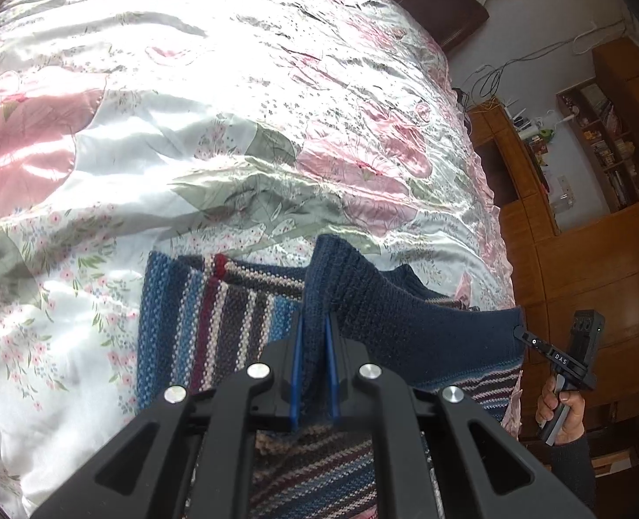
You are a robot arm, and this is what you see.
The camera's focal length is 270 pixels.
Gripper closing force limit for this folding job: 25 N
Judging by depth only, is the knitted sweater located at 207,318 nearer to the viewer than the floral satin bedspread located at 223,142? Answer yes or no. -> yes
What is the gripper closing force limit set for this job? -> 25 N
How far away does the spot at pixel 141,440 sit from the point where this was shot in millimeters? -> around 44 mm
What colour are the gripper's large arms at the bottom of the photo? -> The gripper's large arms are black.
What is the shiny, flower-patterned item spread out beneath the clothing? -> A satin bedspread
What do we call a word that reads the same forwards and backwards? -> A word that reads the same in both directions is called a palindrome.
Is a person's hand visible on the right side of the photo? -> Yes, it is
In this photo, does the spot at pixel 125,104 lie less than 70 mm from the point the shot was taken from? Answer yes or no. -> no
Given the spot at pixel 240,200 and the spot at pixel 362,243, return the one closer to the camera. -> the spot at pixel 240,200
